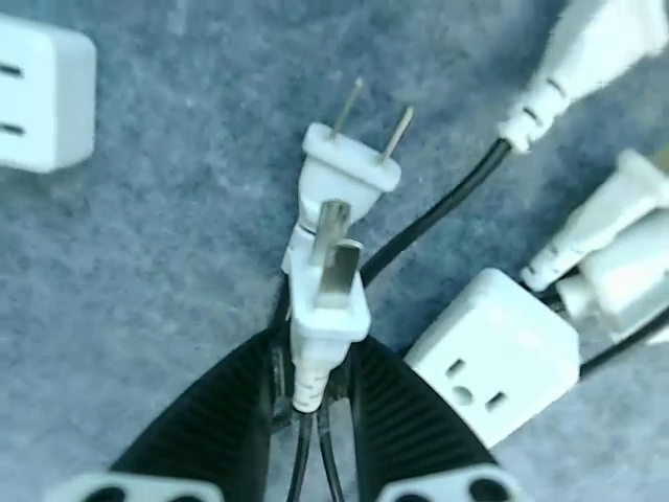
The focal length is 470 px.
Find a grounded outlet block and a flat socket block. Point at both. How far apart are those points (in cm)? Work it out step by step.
Grounded outlet block: pixel (491, 357), depth ≈ 11.3 cm
Flat socket block: pixel (42, 94), depth ≈ 9.6 cm
Gap across the image ≈ 11.2 cm
Depth gap = 11.3 − 9.6 = 1.7 cm
Straight-line distance = √(gap across the image² + depth gap²) = √(11.2² + 1.7²) = 11.3 cm
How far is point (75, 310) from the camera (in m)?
0.137
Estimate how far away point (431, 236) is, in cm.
12.8
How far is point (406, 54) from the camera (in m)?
0.111
